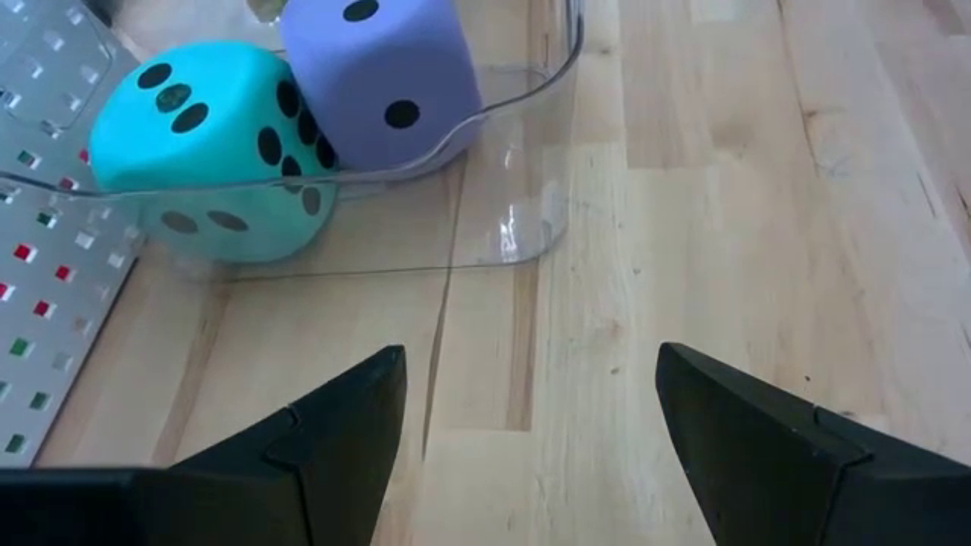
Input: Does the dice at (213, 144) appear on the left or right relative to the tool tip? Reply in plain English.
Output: The dice at (213, 144) is positioned to the gripper's left.
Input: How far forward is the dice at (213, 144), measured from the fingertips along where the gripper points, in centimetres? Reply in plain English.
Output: To be level with the dice at (213, 144), the gripper must still advance 10.9 centimetres.
